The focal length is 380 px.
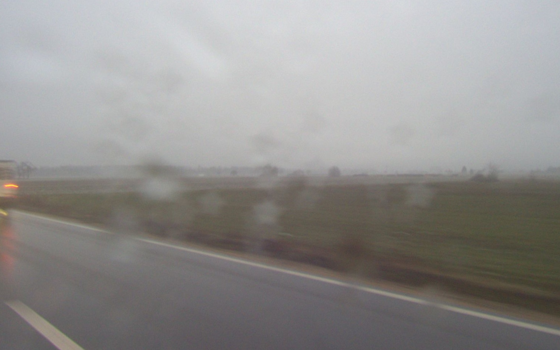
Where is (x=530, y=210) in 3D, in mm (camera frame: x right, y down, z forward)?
(16588, 2269, 24685)

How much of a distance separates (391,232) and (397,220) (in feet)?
13.1

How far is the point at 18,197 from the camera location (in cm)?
1348

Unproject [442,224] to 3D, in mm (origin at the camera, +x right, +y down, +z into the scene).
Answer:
(7911, 2312, 18260)

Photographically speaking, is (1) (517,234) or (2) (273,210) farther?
(2) (273,210)

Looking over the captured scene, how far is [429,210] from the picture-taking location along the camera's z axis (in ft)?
85.2

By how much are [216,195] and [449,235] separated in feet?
113

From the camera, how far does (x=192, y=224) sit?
19828 millimetres

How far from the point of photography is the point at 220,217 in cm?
2289

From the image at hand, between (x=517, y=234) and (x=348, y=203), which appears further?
(x=348, y=203)

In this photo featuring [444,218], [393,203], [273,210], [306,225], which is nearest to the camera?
[306,225]

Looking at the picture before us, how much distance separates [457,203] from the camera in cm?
3162

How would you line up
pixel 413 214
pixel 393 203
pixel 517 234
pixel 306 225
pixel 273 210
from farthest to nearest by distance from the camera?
pixel 393 203, pixel 273 210, pixel 413 214, pixel 306 225, pixel 517 234

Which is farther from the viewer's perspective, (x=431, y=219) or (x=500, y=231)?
(x=431, y=219)

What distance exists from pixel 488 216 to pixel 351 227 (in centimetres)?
934

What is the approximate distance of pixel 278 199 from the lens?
40.2 m

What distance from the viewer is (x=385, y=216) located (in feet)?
74.4

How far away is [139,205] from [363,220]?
21.7 m

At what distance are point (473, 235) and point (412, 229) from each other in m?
2.42

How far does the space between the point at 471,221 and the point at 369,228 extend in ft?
20.1

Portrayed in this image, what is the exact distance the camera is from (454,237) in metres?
14.8

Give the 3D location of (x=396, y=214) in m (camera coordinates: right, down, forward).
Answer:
(7.20, 2.35, 23.22)

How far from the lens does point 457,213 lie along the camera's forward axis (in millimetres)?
22762
